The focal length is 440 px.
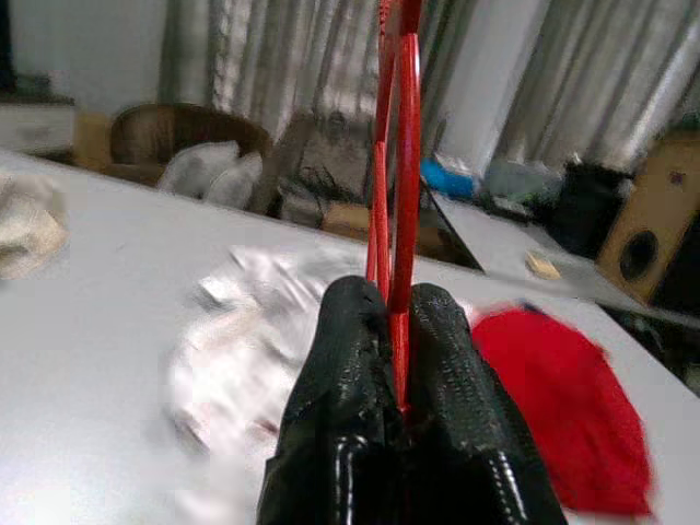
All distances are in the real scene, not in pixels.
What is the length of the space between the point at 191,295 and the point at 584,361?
0.390 metres

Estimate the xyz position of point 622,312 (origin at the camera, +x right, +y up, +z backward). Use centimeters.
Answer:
(51.8, -9.9, -82.4)

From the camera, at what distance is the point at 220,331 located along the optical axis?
407mm

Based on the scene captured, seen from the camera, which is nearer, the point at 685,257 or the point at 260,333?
the point at 260,333

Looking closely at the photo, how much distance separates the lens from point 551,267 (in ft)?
2.916

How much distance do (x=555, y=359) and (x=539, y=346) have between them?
1.5cm

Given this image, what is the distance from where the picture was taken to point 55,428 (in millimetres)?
294

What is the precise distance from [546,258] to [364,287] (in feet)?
3.085

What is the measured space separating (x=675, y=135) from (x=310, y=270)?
848 mm

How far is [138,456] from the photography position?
0.288 metres

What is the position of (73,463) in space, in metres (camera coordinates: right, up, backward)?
(-0.171, -0.127, -0.274)

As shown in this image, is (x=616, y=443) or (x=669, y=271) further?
(x=669, y=271)

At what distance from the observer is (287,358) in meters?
0.372

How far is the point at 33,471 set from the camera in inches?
10.39

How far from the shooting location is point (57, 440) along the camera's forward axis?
0.939 feet

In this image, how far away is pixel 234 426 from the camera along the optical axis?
0.312 m

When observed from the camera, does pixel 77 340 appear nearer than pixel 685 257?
Yes
